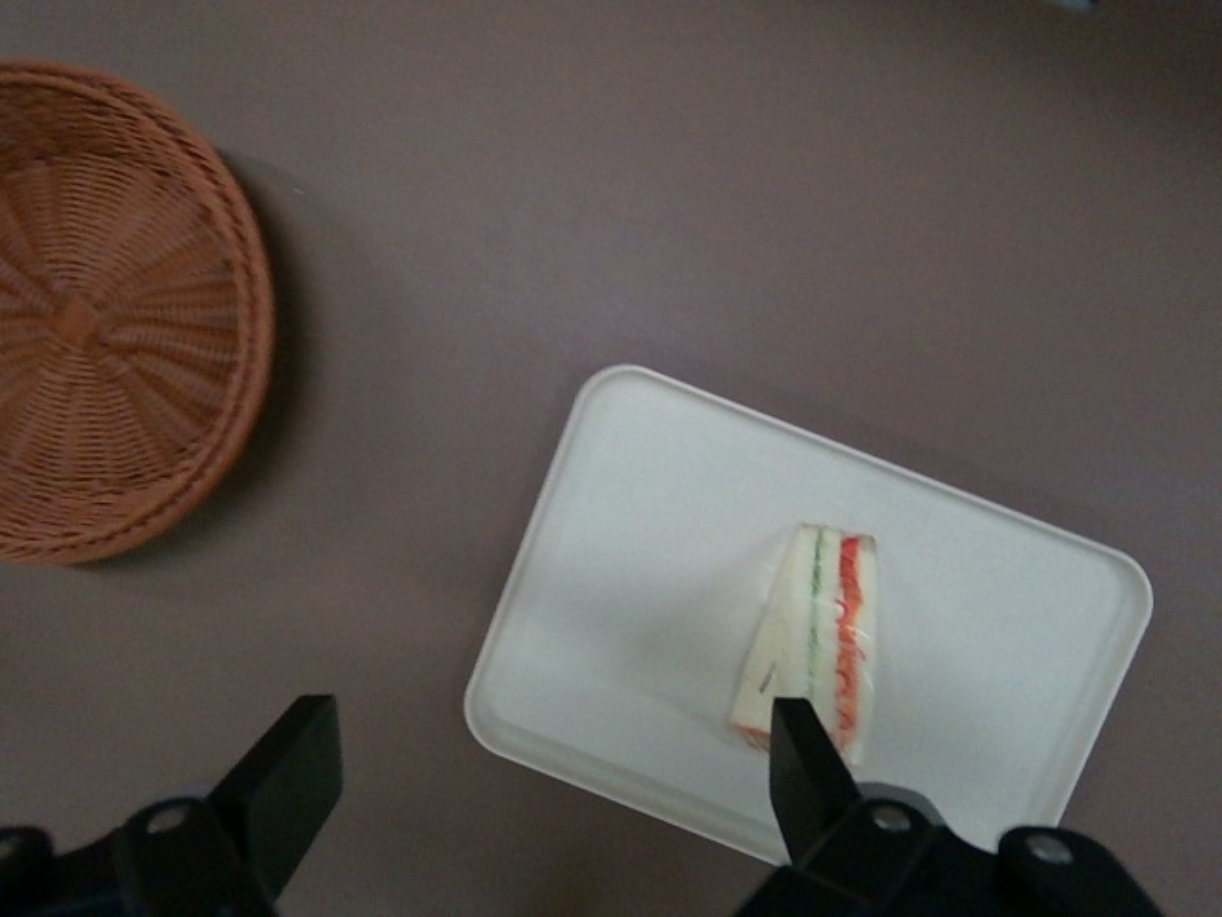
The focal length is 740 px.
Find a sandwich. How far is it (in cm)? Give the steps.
Position in the image: (825, 640)
Opposite edges: (756, 630), (868, 652)
Apparent size = √((868 − 756)² + (652 − 630)²) = 114 px
Physical size ≈ 6.9 cm
Distance = focal length × physical size ÷ apparent size = 740 × 6.9 ÷ 114 = 44.8 cm
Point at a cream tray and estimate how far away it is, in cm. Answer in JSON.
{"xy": [632, 516], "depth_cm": 47.2}
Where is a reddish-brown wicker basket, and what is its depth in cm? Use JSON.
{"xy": [105, 308], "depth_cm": 47.1}
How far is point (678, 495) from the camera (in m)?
0.469
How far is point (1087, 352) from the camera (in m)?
0.452
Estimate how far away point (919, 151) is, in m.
0.452
